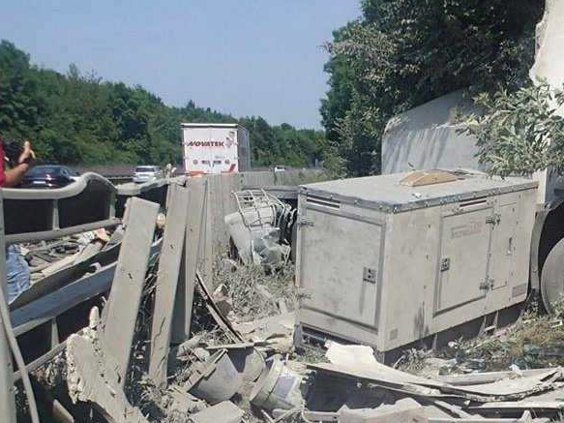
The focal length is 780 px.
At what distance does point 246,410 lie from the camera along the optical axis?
5502 millimetres

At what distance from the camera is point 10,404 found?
110 inches

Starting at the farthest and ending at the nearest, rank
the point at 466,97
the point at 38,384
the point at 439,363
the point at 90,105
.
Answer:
the point at 90,105
the point at 466,97
the point at 439,363
the point at 38,384

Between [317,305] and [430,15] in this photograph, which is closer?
[317,305]

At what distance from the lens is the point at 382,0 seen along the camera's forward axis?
61.2 ft

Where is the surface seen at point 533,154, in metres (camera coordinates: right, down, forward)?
(1.71, -0.39, 5.32)

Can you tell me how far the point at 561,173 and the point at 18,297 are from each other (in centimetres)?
359

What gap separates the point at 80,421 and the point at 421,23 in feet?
36.9

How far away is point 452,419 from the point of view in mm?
5103

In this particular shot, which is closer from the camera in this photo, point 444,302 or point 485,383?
point 485,383

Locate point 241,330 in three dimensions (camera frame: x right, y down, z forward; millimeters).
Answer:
(-370, 1086, 7084)

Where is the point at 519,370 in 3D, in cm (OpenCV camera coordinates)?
(184, 123, 603)

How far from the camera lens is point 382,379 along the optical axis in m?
5.32

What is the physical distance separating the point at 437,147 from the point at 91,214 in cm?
936

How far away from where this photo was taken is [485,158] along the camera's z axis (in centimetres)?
566

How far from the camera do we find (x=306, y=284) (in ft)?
23.2

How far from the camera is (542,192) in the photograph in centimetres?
843

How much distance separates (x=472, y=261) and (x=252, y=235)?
449cm

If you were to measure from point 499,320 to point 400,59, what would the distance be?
23.8 ft

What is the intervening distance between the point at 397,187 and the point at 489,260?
4.26ft

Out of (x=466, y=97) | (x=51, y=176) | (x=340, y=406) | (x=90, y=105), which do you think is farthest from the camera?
(x=90, y=105)

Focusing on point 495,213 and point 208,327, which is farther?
point 495,213

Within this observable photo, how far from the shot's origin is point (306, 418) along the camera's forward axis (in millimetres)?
5491
